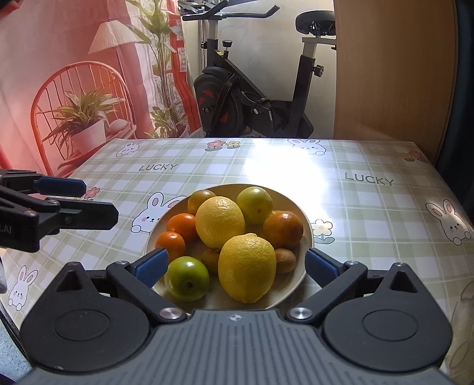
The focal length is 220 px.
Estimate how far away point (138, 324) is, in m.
0.048
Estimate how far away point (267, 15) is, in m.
0.879
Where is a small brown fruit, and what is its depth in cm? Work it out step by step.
Location: (285, 260)
Edge pixels: (285, 248), (287, 273)
Size in the image = sqrt((287 - 285)**2 + (273 - 248)**2) = 25 px
True size ~ 2.5 cm
Distance = focal length * true size / size in the image = 220 * 2.5 / 25 = 22.0 cm
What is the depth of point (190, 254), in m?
0.245
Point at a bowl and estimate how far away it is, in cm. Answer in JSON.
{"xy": [306, 233], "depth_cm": 23.2}
